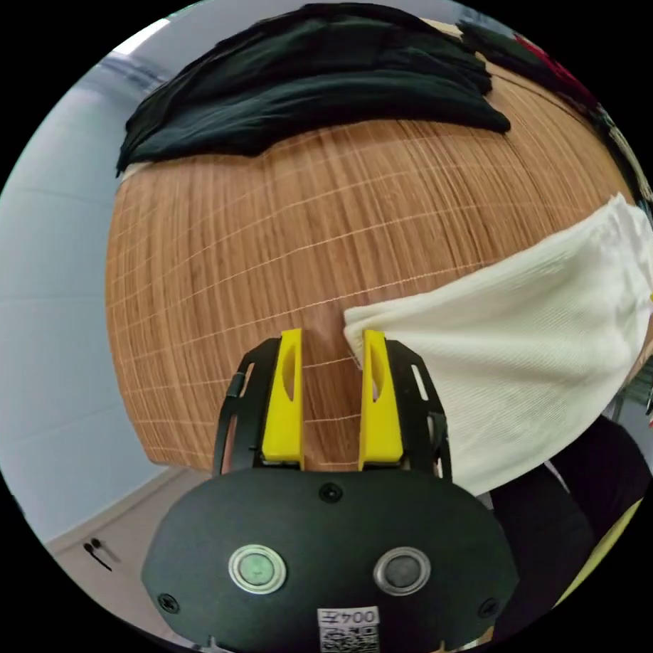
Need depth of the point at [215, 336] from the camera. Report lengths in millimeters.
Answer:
Maybe 245 millimeters.
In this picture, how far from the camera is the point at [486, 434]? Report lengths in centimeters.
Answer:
16.0 centimeters, roughly.
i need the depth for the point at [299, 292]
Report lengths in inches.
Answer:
The camera is 8.5 inches from the point at [299, 292].
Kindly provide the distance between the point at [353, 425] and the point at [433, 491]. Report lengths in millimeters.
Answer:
It comes to 178 millimeters.
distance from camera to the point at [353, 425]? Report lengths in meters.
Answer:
About 0.208 meters.
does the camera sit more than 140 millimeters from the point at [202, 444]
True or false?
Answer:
True
